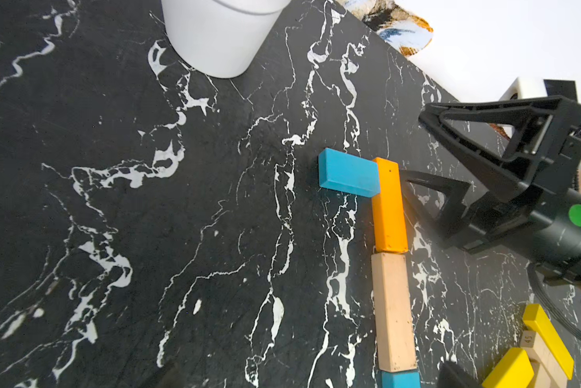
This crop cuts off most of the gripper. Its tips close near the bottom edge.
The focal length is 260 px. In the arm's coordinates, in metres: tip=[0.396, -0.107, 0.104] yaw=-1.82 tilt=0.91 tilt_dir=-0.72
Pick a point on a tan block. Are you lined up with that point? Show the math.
Tan block: at (395, 341)
Where the gripper would land if lowered vertically: (239, 350)
Error right in the picture ≈ 0.124 m
Error up in the picture ≈ 0.001 m
Picture right, in the arm's axes = (cos(yaw), sin(yaw)) = (cos(-1.82), sin(-1.82)) = (-0.247, -0.969)
Picture up, in the arm's axes = (-sin(yaw), cos(yaw)) = (0.969, -0.247)
Move = error right · picture right + error up · picture up = 0.124 · (-0.247, -0.969) + 0.001 · (0.969, -0.247) = (-0.030, -0.120) m
Goal = tip + move = (0.396, -0.107) + (-0.030, -0.120) = (0.366, -0.227) m
Length of the move = √((-0.030)² + (-0.120)²) = 0.124 m
Lined up (within 0.02 m)? 0.124 ≥ 0.02, so no
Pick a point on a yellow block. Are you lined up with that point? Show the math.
Yellow block: at (390, 233)
Where the gripper would land if lowered vertically: (239, 350)
Error right in the picture ≈ 0.127 m
Error up in the picture ≈ 0.087 m
Picture right, in the arm's axes = (cos(yaw), sin(yaw)) = (cos(-1.82), sin(-1.82)) = (-0.247, -0.969)
Picture up, in the arm's axes = (-sin(yaw), cos(yaw)) = (0.969, -0.247)
Move = error right · picture right + error up · picture up = 0.127 · (-0.247, -0.969) + 0.087 · (0.969, -0.247) = (0.053, -0.145) m
Goal = tip + move = (0.396, -0.107) + (0.053, -0.145) = (0.449, -0.252) m
Length of the move = √(0.053² + (-0.145)²) = 0.154 m
Lined up (within 0.02 m)? 0.154 ≥ 0.02, so no
